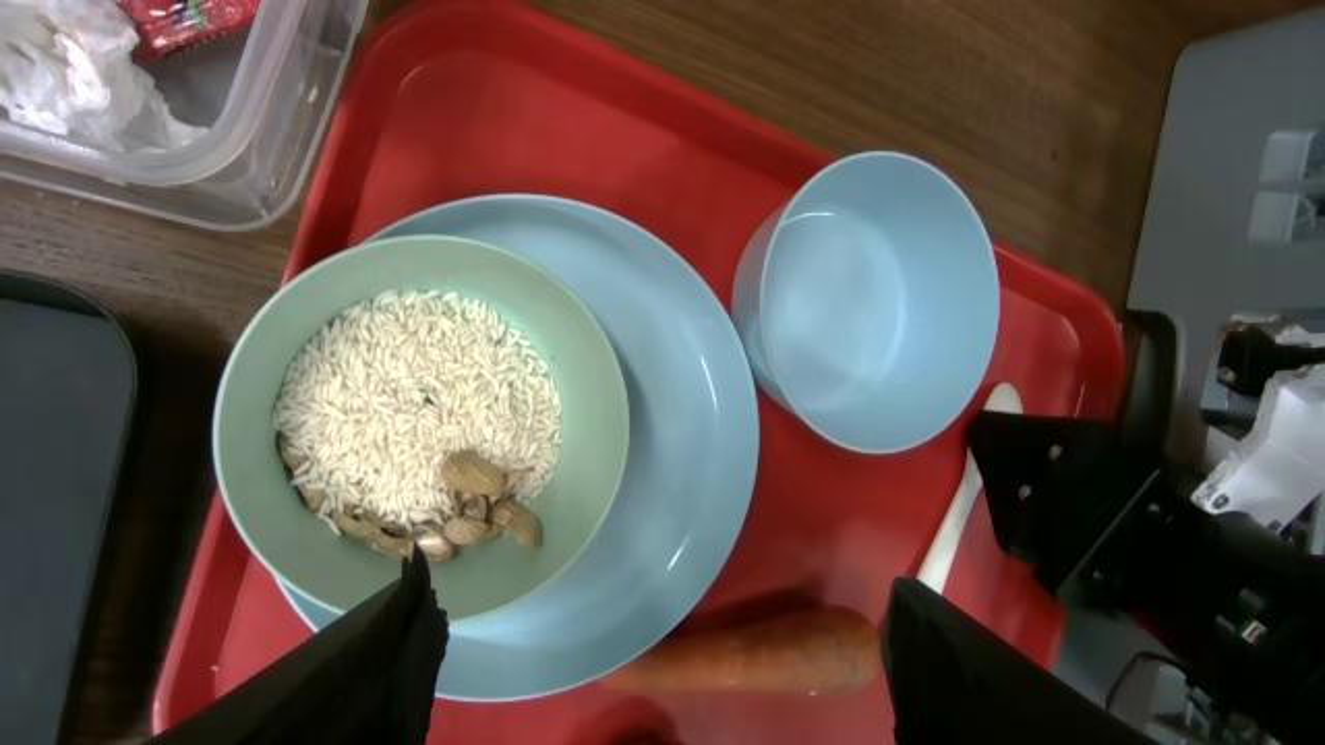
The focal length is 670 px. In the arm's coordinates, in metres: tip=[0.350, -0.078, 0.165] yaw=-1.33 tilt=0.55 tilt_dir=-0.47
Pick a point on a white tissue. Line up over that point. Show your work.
White tissue: at (79, 94)
Spot straight below the gripper: (499, 448)
Error right in the image ≈ -0.115 m
Error up in the image ≈ 0.106 m
Image right, in the arm's axes = (cos(yaw), sin(yaw)) = (cos(-1.33), sin(-1.33)) = (0.238, -0.971)
Image up, in the arm's axes = (-sin(yaw), cos(yaw)) = (0.971, 0.238)
Move = error right * image right + error up * image up = -0.115 * (0.238, -0.971) + 0.106 * (0.971, 0.238) = (0.076, 0.137) m
Target = tip + move = (0.350, -0.078) + (0.076, 0.137) = (0.426, 0.059) m
Length of the move = sqrt(0.076^2 + 0.137^2) = 0.157 m
Lined up before moving (within 0.02 m)? 0.157 >= 0.02, so no
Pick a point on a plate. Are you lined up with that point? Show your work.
Plate: at (549, 644)
Spot straight below the gripper: (499, 448)
Error right in the image ≈ 0.021 m
Error up in the image ≈ -0.080 m
Image right, in the arm's axes = (cos(yaw), sin(yaw)) = (cos(-1.33), sin(-1.33)) = (0.238, -0.971)
Image up, in the arm's axes = (-sin(yaw), cos(yaw)) = (0.971, 0.238)
Move = error right * image right + error up * image up = 0.021 * (0.238, -0.971) + (-0.080) * (0.971, 0.238) = (-0.073, -0.039) m
Target = tip + move = (0.350, -0.078) + (-0.073, -0.039) = (0.277, -0.117) m
Length of the move = sqrt((-0.073)^2 + (-0.039)^2) = 0.083 m
Lined up (within 0.02 m)? 0.083 >= 0.02, so no
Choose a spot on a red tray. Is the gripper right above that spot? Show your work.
Red tray: at (493, 104)
Spot straight below the gripper: (499, 448)
Error right in the image ≈ 0.000 m
Error up in the image ≈ 0.127 m
Image right, in the arm's axes = (cos(yaw), sin(yaw)) = (cos(-1.33), sin(-1.33)) = (0.238, -0.971)
Image up, in the arm's axes = (-sin(yaw), cos(yaw)) = (0.971, 0.238)
Move = error right * image right + error up * image up = 0.000 * (0.238, -0.971) + 0.127 * (0.971, 0.238) = (0.123, 0.030) m
Target = tip + move = (0.350, -0.078) + (0.123, 0.030) = (0.473, -0.048) m
Length of the move = sqrt(0.123^2 + 0.030^2) = 0.127 m
Lined up (within 0.02 m)? 0.127 >= 0.02, so no
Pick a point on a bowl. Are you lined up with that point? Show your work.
Bowl: at (866, 272)
Spot straight below the gripper: (499, 448)
Error right in the image ≈ 0.172 m
Error up in the image ≈ 0.073 m
Image right, in the arm's axes = (cos(yaw), sin(yaw)) = (cos(-1.33), sin(-1.33)) = (0.238, -0.971)
Image up, in the arm's axes = (-sin(yaw), cos(yaw)) = (0.971, 0.238)
Move = error right * image right + error up * image up = 0.172 * (0.238, -0.971) + 0.073 * (0.971, 0.238) = (0.112, -0.150) m
Target = tip + move = (0.350, -0.078) + (0.112, -0.150) = (0.462, -0.228) m
Length of the move = sqrt(0.112^2 + (-0.150)^2) = 0.187 m
Lined up (within 0.02 m)? 0.187 >= 0.02, so no
